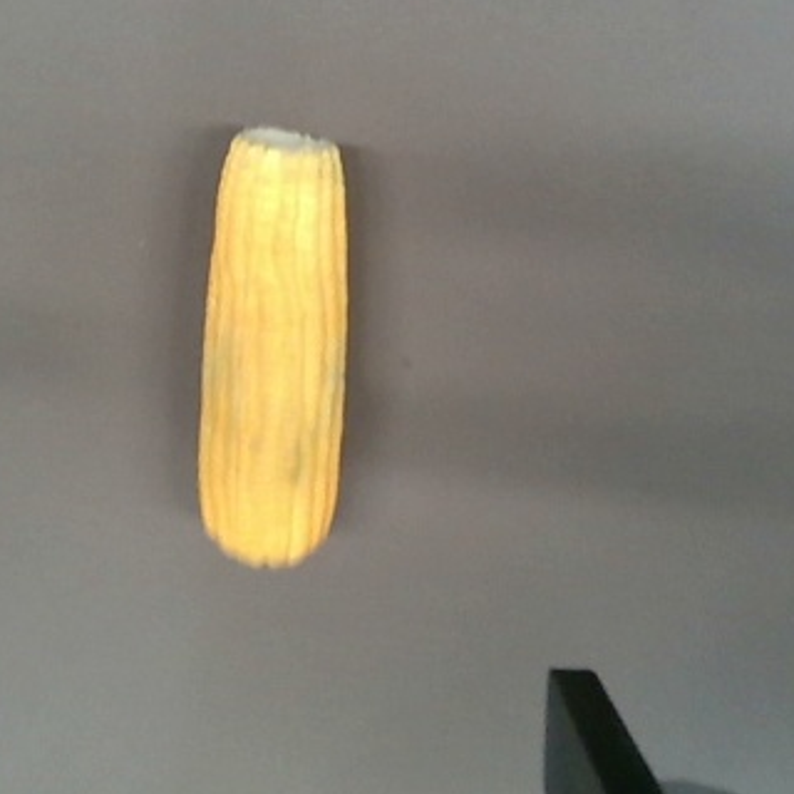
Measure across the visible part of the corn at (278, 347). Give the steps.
Real size: about 4.9 cm
Edge pixels: (201, 344), (345, 351)
Size in the image = sqrt((345 - 201)^2 + (351 - 344)^2) = 144 px
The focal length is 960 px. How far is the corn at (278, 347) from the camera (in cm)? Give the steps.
Depth = focal length * real size / size in the image = 960 * 4.9 / 144 = 32.7 cm
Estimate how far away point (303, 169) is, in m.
0.300
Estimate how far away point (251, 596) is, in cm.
40.3
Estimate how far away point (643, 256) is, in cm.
34.5
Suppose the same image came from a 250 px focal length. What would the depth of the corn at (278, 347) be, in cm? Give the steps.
Depth = focal length * real size / size in the image = 250 * 4.9 / 144 = 8.5 cm
